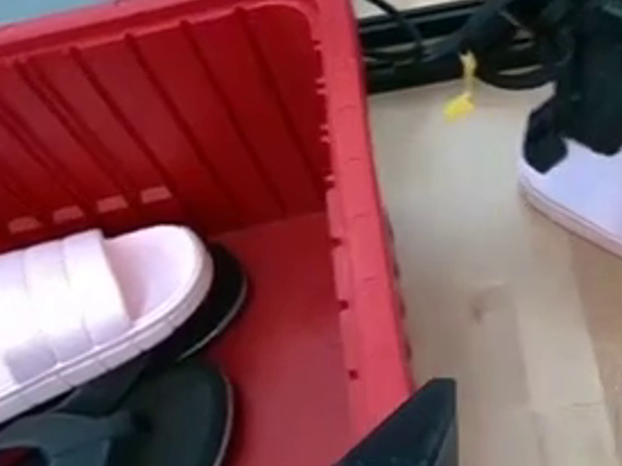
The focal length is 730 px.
deeper of the spot at (154, 179) and the spot at (261, 71)	The spot at (154, 179)
the spot at (306, 381) depth (from camera)	50.2cm
the spot at (109, 218) distance from lens	56.7cm
the spot at (197, 157) distance to camera	51.8cm
the spot at (308, 374) depth value	50.4cm
distance camera to the spot at (191, 421)	48.3cm
